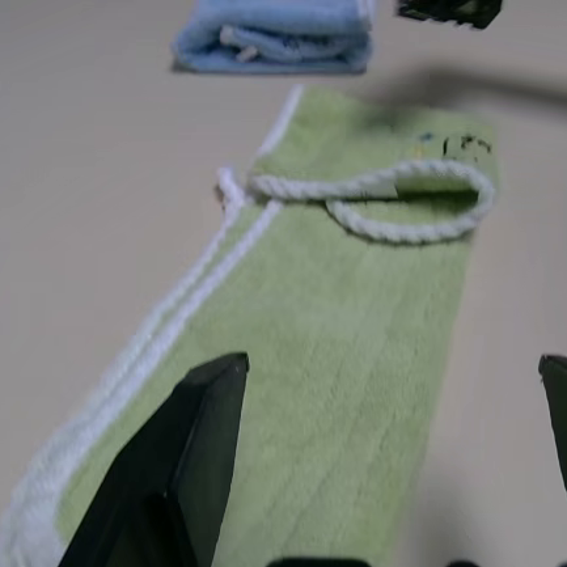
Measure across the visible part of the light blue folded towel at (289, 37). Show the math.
Physical size ≈ 13.9 cm
Edge pixels: (177, 37), (371, 37)
Size in the image = 371 − 177 = 194 px
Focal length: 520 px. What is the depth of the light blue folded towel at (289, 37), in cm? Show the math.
Depth = focal length × physical size ÷ size in the image = 520 × 13.9 ÷ 194 = 37.3 cm
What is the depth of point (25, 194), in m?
0.266
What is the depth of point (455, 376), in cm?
19.4
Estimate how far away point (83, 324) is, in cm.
20.2
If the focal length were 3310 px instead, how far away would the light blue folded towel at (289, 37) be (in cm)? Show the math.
Depth = focal length × physical size ÷ size in the image = 3310 × 13.9 ÷ 194 = 237.2 cm
